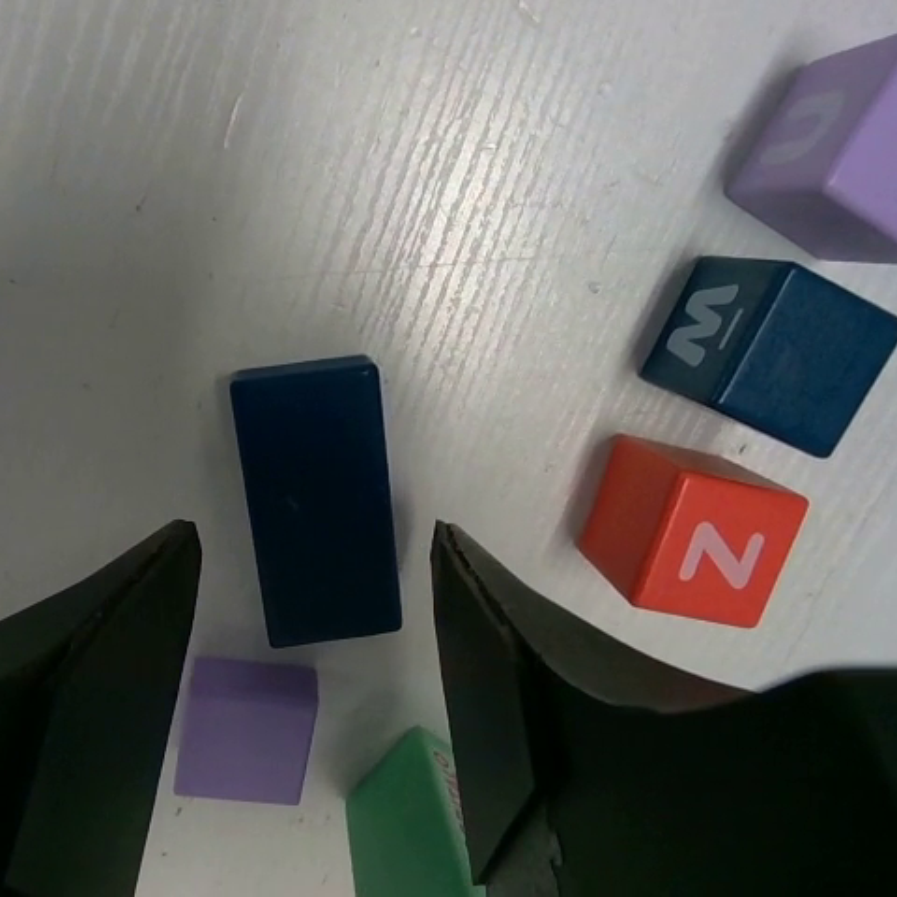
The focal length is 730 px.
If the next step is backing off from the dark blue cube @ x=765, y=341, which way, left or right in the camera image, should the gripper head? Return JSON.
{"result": "left"}
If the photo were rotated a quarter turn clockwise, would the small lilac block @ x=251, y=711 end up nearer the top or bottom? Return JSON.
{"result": "top"}
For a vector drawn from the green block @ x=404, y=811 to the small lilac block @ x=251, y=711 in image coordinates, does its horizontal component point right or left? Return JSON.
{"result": "left"}
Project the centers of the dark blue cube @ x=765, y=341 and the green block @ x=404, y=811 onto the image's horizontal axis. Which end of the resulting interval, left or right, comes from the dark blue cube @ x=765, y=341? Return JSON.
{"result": "right"}
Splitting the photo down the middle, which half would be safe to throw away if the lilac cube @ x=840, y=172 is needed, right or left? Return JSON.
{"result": "left"}
